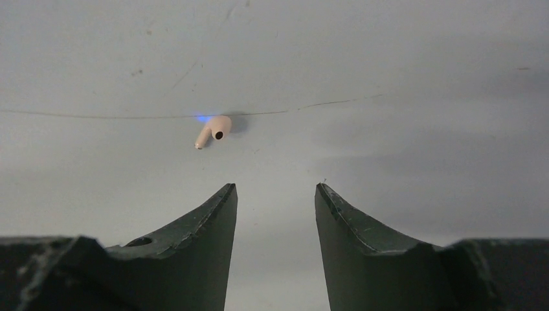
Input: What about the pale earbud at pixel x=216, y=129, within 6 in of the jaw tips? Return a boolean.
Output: true
